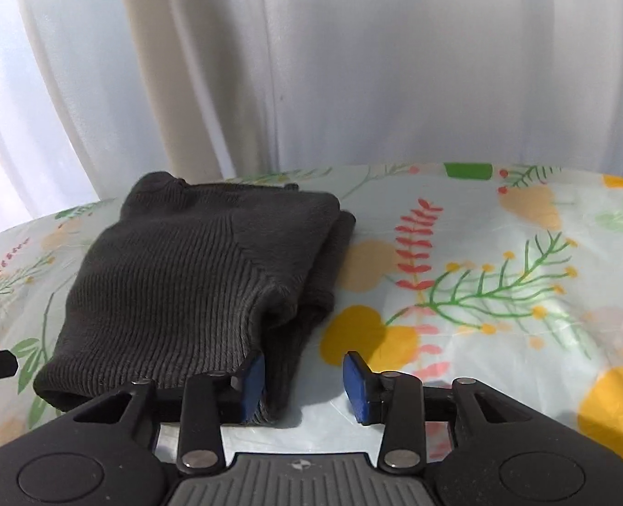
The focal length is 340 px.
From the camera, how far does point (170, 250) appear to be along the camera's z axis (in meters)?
0.23

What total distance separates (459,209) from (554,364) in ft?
0.58

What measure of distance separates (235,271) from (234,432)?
0.321 feet

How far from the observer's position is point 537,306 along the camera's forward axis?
0.21 m

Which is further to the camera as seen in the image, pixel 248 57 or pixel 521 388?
pixel 248 57

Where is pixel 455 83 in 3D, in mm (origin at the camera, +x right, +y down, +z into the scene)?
(179, -213, 364)

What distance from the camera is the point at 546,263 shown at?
233mm

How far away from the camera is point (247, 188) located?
365 millimetres

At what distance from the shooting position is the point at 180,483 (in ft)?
0.15

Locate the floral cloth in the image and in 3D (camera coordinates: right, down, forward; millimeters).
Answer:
[504,288], at (143, 24, 226)

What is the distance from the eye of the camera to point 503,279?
233mm

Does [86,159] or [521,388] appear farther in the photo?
[86,159]

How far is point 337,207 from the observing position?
26.7 centimetres

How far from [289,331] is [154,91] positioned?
341mm

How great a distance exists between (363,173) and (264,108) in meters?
0.15

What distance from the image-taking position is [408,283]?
0.25 metres

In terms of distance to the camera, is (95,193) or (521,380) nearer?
(521,380)

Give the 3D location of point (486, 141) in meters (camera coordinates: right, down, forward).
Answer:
(0.235, -0.154, 0.405)
